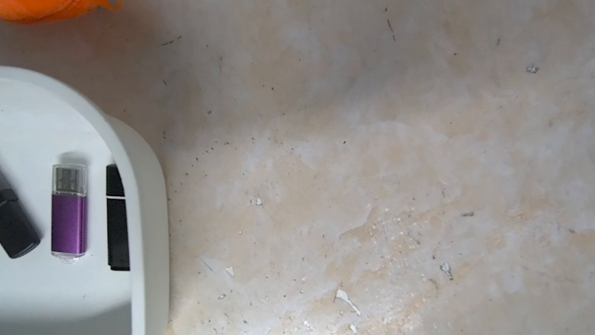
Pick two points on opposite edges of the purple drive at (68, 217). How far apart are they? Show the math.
Physical span ≈ 5.4 cm
Edge pixels: (68, 164), (68, 262)
Apparent span = 262 − 164 = 98 px
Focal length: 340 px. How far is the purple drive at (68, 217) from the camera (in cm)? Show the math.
Depth = focal length × physical span / apparent span = 340 × 5.4 / 98 = 18.7 cm
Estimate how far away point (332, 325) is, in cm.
21.4
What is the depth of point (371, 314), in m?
0.21
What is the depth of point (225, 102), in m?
0.20
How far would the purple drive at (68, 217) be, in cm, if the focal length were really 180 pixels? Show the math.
Depth = focal length × physical span / apparent span = 180 × 5.4 / 98 = 9.9 cm
